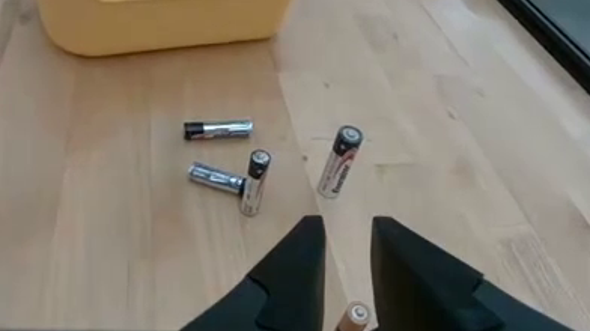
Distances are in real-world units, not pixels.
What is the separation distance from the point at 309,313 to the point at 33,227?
0.21m

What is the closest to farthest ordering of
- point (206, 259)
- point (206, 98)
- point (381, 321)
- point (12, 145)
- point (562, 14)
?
point (381, 321)
point (206, 259)
point (12, 145)
point (206, 98)
point (562, 14)

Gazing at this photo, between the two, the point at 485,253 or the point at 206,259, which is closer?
the point at 206,259

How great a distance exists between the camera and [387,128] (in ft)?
1.14

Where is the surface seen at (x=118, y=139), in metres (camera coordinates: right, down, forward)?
(-0.105, -0.016, 0.288)

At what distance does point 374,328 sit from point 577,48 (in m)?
0.38

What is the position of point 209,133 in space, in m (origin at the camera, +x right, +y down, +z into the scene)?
(-0.052, -0.020, 0.300)

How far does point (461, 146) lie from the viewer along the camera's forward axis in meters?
0.35

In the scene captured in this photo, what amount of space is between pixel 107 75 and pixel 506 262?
0.914 ft

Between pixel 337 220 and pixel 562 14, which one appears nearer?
pixel 337 220

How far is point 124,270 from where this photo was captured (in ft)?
0.76

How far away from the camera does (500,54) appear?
1.501 ft

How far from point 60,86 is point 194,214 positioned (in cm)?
13.2

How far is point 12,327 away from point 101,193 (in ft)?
0.26

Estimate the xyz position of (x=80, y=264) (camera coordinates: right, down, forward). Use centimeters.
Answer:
(-10.0, 4.6, 23.0)

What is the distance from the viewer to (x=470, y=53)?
0.45 metres

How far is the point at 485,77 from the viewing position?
0.42m

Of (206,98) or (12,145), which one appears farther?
(206,98)

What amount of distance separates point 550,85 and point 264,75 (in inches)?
10.57

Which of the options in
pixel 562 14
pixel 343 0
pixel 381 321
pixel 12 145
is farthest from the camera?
pixel 562 14

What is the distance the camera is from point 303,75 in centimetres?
37.0

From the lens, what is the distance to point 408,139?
34.1 cm

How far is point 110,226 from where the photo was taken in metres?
0.25
